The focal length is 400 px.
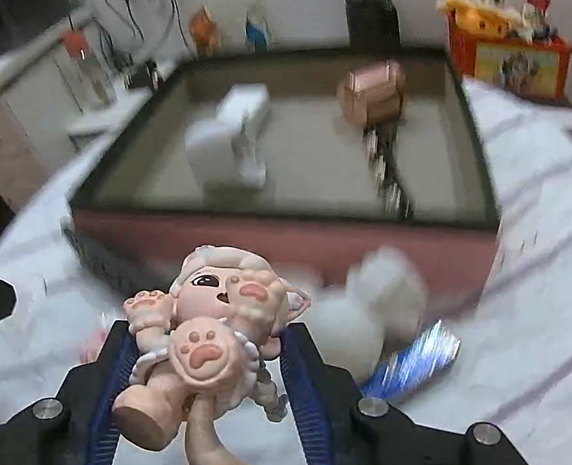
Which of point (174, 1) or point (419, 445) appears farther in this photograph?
point (174, 1)

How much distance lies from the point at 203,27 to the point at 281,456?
3.819 feet

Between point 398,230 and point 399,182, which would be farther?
point 399,182

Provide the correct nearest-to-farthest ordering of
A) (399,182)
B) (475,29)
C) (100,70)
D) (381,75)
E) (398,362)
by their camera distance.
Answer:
(398,362)
(399,182)
(381,75)
(475,29)
(100,70)

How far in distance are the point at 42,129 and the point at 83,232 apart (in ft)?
3.026

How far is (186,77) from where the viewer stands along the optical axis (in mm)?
406

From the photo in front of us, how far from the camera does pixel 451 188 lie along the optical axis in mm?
281

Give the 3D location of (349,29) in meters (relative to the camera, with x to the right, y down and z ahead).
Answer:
(0.199, -0.563, 1.025)

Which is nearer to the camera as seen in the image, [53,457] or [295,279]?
[53,457]

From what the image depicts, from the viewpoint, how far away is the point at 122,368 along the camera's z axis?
92mm

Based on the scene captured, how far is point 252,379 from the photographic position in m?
0.108

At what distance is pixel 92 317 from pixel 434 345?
216mm

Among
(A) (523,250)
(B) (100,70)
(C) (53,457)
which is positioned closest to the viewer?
(C) (53,457)

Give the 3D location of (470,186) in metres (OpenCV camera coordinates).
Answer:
(0.126, -0.030, 0.251)

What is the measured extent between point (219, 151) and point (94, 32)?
1215 mm

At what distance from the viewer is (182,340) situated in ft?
0.327

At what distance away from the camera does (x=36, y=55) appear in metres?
0.903

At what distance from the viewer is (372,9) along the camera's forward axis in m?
0.906

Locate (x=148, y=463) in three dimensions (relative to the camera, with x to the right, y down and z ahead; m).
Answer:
(-0.067, 0.123, 0.178)

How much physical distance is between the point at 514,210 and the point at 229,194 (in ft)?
0.719

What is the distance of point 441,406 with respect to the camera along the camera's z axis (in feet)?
0.598

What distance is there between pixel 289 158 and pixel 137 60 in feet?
3.910

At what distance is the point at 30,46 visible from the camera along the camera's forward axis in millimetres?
880
